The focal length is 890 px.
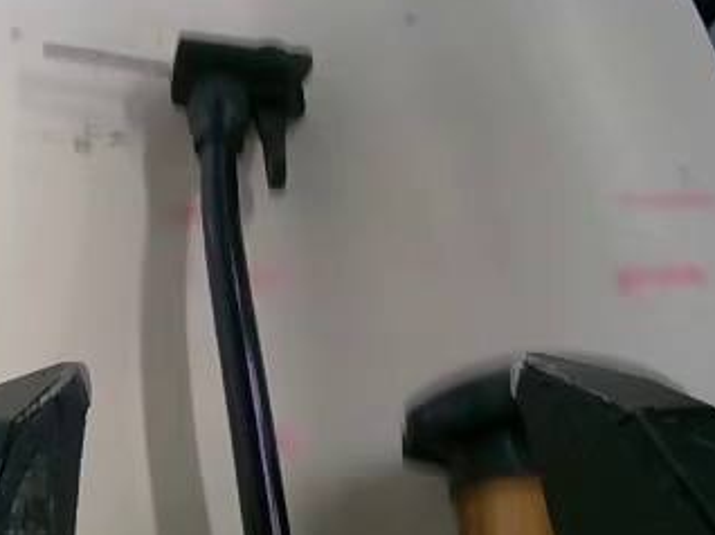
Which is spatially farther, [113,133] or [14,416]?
[113,133]

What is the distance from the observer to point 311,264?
18.0 cm

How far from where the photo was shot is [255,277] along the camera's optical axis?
0.175 m

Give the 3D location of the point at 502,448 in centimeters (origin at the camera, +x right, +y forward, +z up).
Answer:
(2.1, 13.4, -2.7)

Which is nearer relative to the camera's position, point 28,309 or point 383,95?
point 28,309

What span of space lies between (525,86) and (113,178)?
102mm

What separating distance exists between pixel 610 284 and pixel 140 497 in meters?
0.108

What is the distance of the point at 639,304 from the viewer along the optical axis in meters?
0.194

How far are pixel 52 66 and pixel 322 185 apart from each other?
68 millimetres

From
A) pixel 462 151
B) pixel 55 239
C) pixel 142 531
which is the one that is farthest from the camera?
pixel 462 151

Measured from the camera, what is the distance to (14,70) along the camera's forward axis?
0.193 meters

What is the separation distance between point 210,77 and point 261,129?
16 millimetres

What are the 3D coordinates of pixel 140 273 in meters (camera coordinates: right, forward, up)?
(-0.043, 0.171, -0.001)

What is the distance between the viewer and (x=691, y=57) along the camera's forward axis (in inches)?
9.51

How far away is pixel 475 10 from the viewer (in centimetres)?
23.3

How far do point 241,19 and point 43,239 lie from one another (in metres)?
0.077

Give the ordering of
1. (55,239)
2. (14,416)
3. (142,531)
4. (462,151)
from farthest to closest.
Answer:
(462,151)
(55,239)
(142,531)
(14,416)

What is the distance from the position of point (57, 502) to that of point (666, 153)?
17.9 centimetres

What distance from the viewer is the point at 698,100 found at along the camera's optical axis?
0.233 meters

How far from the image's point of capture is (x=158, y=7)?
211 millimetres

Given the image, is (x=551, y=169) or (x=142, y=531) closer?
(x=142, y=531)

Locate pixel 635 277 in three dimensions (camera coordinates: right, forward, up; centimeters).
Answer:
(5.7, 19.8, -0.2)

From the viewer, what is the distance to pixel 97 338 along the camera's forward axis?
16.2 cm
